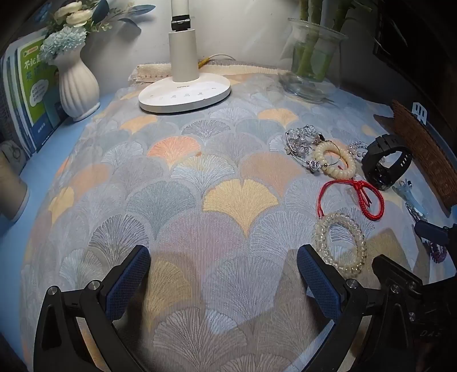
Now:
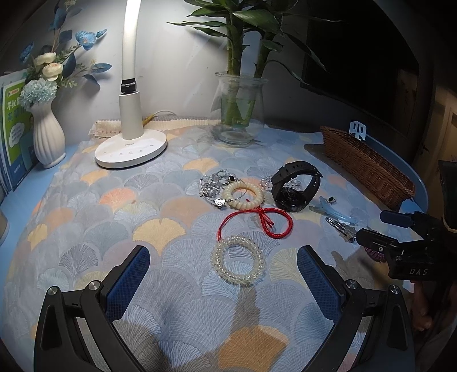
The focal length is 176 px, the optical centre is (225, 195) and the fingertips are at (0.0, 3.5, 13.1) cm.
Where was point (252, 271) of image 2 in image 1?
[356, 260]
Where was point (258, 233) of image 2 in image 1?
[356, 210]
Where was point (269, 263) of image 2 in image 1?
[367, 251]
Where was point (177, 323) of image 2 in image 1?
[269, 331]
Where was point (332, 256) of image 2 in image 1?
[411, 249]
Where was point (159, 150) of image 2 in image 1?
[224, 94]
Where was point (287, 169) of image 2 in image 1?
[386, 142]
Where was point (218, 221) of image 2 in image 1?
[314, 189]
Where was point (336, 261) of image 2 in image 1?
[413, 256]
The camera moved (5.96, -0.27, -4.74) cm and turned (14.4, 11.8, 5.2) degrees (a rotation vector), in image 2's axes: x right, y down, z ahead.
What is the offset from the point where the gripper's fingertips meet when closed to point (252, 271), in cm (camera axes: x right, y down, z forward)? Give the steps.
Same point in image 1: (356, 260)
Lens distortion: too large to triangulate
Estimated depth ≈ 15.8 cm
Right of the camera ≈ 2.7 cm
Down from the camera ≈ 7.4 cm
From the fingertips = (right, down, depth) - fingertips = (2.7, 7.4, 15.8) - (0.0, 3.5, 13.1) = (2.7, 3.9, 2.7) cm
If I closed now, would that point be between the fingertips? no
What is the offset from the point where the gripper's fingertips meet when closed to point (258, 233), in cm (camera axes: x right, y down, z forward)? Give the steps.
Same point in image 1: (356, 210)
Lens distortion: too large to triangulate
Estimated depth ≈ 19.7 cm
Right of the camera ≈ 3.9 cm
Down from the camera ≈ 4.3 cm
From the fingertips = (right, down, depth) - fingertips = (3.9, 4.3, 19.7) - (0.0, 3.5, 13.1) = (3.9, 0.8, 6.6) cm
If I closed now, would that point be between the fingertips? no
